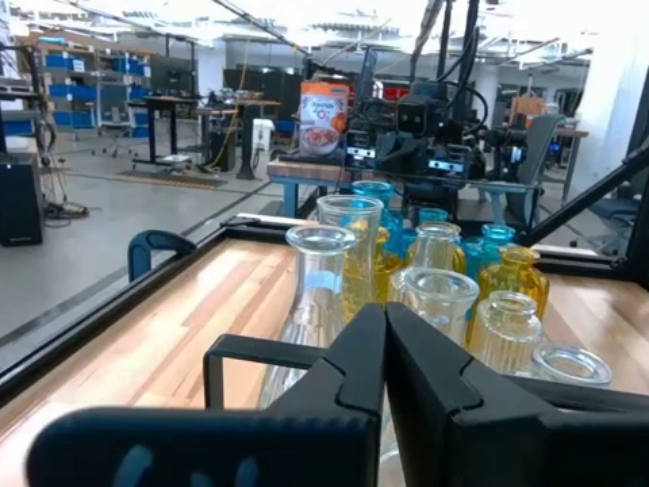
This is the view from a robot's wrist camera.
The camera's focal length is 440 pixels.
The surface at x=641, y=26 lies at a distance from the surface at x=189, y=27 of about 4.75 m.
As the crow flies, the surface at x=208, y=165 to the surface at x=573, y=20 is 4.52 m.
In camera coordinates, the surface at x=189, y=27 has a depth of 5.12 m.
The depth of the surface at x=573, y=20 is 4.25 m.
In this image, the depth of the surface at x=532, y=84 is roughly 4.76 m.
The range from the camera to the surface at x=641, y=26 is 4.06 m.
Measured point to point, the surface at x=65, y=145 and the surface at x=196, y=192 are 2.44 m apart.
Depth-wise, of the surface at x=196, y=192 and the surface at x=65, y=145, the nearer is the surface at x=196, y=192.
